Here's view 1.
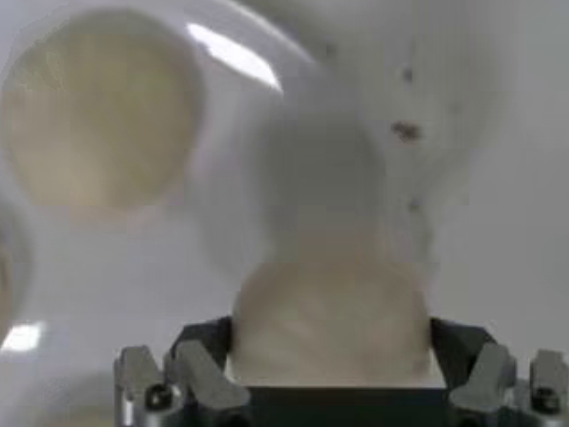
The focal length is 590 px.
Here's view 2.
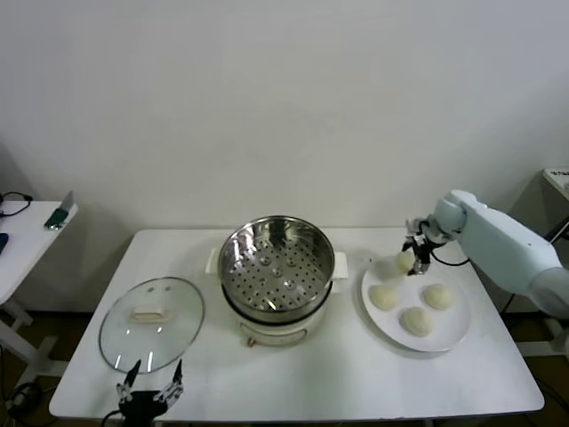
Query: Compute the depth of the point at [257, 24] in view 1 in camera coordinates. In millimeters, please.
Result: around 301 mm
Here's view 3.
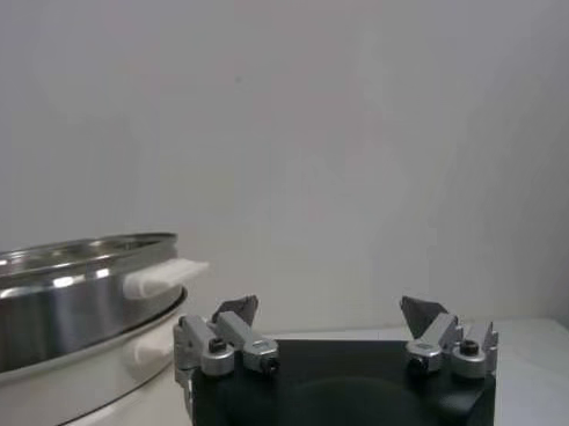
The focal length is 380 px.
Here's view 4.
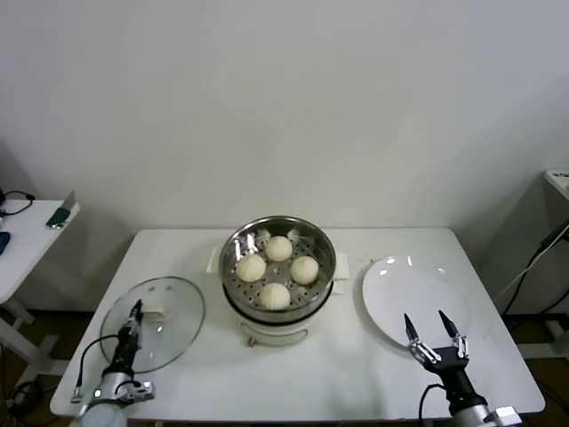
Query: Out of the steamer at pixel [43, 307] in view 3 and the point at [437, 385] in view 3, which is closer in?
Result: the point at [437, 385] in view 3
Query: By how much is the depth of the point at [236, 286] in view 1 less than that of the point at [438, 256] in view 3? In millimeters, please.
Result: 326 mm
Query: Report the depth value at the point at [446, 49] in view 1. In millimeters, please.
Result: around 328 mm
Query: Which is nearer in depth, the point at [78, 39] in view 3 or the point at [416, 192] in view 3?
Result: the point at [416, 192] in view 3
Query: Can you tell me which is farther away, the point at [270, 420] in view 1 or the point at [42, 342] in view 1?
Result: the point at [42, 342] in view 1
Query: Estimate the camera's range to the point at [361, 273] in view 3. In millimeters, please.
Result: around 661 mm
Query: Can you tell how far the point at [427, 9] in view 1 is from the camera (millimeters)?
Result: around 324 mm
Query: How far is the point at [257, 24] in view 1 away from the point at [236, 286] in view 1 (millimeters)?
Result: around 136 mm
